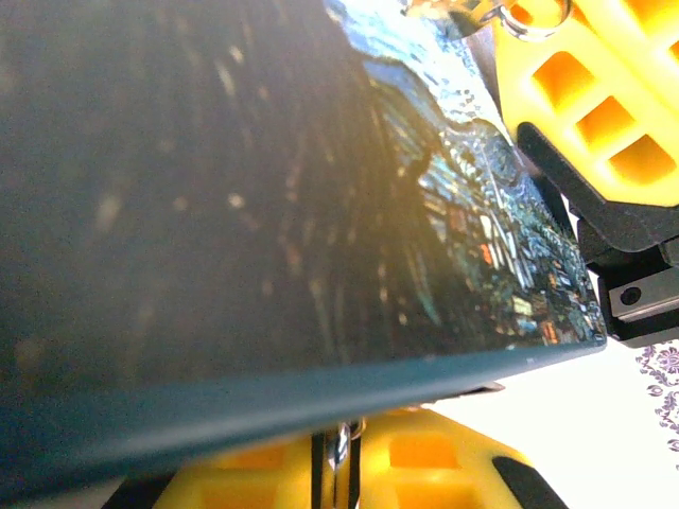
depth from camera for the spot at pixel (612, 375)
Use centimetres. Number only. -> 50.3
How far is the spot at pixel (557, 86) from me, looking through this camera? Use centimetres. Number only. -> 8.8
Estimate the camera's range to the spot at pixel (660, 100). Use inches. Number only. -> 3.0
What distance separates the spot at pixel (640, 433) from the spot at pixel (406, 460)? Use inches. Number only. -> 22.0
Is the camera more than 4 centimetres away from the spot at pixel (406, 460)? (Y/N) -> Y
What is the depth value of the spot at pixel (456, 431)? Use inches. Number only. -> 2.8
